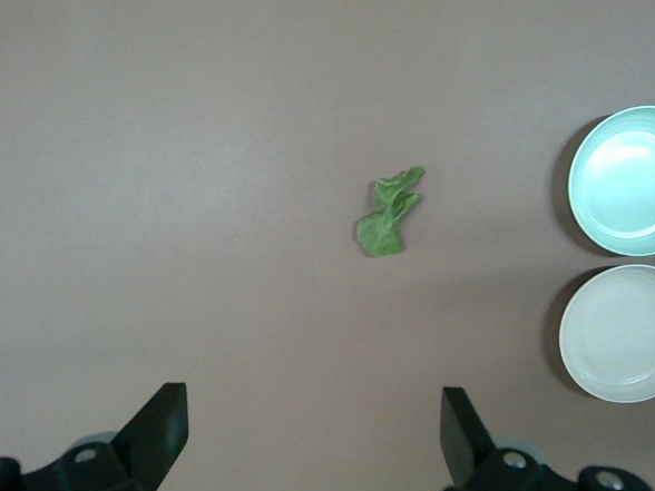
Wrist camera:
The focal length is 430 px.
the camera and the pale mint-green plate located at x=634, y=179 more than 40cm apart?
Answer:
Yes
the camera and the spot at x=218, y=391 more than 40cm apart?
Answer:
Yes
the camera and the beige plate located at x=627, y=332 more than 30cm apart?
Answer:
Yes
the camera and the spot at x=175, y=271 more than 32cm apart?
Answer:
Yes
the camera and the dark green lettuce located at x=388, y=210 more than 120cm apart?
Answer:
No
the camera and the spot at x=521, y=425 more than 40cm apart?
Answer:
Yes
